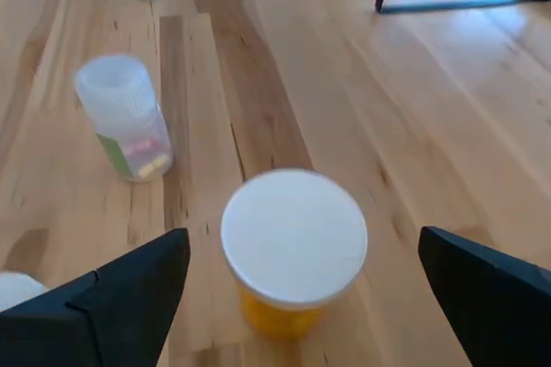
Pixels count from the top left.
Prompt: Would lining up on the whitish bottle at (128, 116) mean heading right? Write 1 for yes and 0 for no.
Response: 0

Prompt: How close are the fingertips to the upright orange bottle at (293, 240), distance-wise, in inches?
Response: 0.5 inches

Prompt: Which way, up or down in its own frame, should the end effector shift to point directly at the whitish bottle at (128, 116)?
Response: up

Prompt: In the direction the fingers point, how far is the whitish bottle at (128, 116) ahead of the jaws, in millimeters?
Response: 57 millimeters

